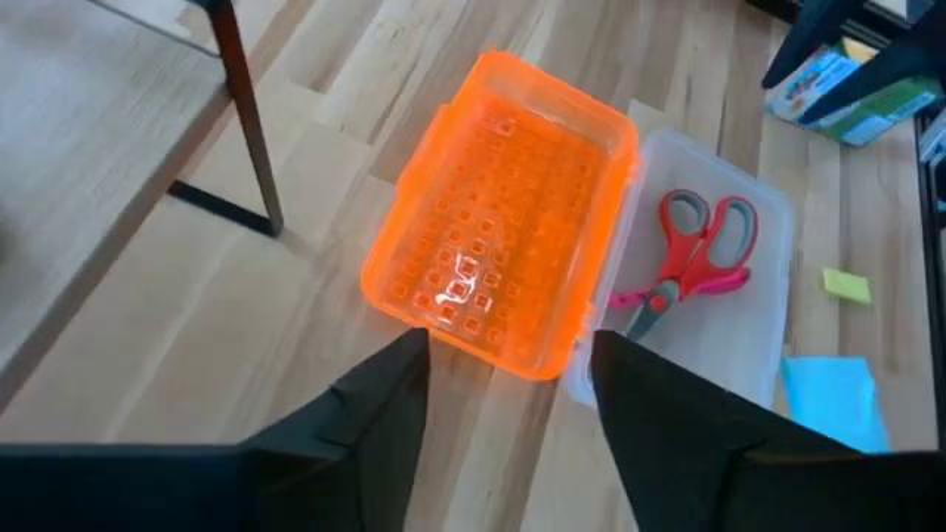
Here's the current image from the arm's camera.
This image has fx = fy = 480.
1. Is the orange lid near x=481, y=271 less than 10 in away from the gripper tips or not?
Yes
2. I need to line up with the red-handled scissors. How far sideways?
Right: 5.7 in
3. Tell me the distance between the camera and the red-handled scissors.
13.6 in
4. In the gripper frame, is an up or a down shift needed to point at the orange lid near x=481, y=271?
Down
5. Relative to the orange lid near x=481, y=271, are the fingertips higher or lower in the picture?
Lower
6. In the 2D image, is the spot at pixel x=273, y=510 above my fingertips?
No
